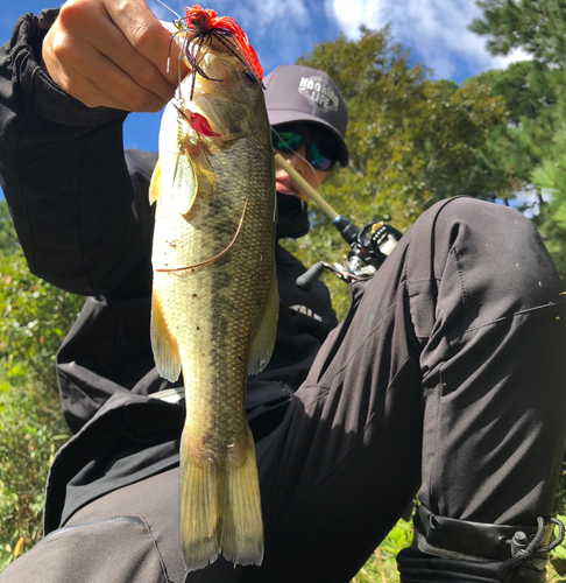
**Question:** Give me the depth of the sunglasses. Write numbers in words.
**Answer:** one hundred forty-one centimetres

**Question:** Which is the more faraway one, pixel column 29, row 160 or the baseball cap?
**Answer:** the baseball cap

**Question:** Roughly how far is the baseball cap at column 306, row 102 from the sunglasses at column 312, row 148 in the actual scene? Write numbers in words.
**Answer:** nine centimetres

**Question:** Estimate how far from the lens the fishing rod is. Write numbers in words.
**Answer:** one hundred thirty-two centimetres

**Question:** Give an estimate of the distance between pixel column 553, row 311 and the fishing rod at column 354, row 236. Write numbers in words.
**Answer:** fifty-five centimetres

**Question:** If you measured from the camera, would pixel column 489, row 220 or pixel column 121, row 201 be closer?
**Answer:** pixel column 489, row 220

**Question:** How much distance separates the camera from pixel column 553, row 311? Write numbers in words.
**Answer:** eighty-two centimetres

